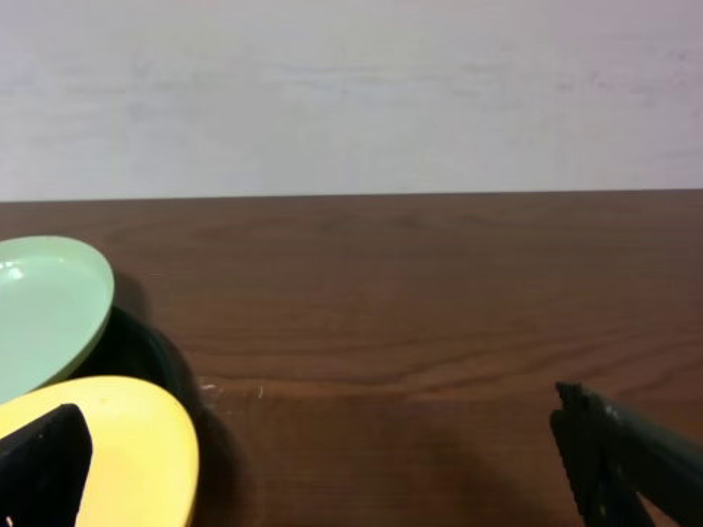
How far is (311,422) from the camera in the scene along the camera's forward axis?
11.95 inches

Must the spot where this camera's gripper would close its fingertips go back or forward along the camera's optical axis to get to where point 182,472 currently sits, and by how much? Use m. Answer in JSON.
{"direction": "forward", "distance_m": 0.127}

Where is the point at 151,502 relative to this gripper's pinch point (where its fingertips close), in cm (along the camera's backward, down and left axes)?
(-13.5, 8.6, 9.2)

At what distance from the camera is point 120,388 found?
25.8 centimetres

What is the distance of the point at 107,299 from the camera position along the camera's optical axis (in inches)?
13.09

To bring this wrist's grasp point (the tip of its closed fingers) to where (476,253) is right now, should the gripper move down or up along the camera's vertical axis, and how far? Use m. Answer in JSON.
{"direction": "up", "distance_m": 0.044}

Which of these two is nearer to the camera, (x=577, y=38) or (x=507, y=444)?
(x=507, y=444)

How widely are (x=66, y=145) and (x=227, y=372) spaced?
41.0 centimetres

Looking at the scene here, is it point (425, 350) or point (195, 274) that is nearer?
point (425, 350)

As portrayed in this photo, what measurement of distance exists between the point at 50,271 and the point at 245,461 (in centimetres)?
24.4

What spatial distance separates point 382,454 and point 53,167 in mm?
543

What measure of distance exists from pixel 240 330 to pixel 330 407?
10.7 cm

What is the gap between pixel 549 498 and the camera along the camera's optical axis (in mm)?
266

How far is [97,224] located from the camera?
1.742 ft

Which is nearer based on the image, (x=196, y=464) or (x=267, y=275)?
(x=196, y=464)

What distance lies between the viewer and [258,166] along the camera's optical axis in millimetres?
584

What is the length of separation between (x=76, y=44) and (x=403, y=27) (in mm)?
359

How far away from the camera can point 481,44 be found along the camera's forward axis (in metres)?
0.53

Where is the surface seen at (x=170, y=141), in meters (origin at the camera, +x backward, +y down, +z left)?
(-0.561, -0.149, 0.221)

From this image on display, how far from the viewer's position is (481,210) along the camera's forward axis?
575 millimetres

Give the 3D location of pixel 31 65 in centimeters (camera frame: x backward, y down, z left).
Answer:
(-50.5, -22.6, 36.4)

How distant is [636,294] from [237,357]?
1.126ft

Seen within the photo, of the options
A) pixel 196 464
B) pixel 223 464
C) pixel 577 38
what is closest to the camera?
pixel 196 464

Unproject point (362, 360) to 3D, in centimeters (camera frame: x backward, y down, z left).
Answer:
(-35.3, 7.2, -0.7)

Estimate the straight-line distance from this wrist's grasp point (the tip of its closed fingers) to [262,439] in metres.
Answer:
0.21

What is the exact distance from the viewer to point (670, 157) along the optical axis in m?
0.61

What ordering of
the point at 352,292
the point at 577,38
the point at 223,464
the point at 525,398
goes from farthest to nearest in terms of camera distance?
the point at 577,38
the point at 352,292
the point at 525,398
the point at 223,464
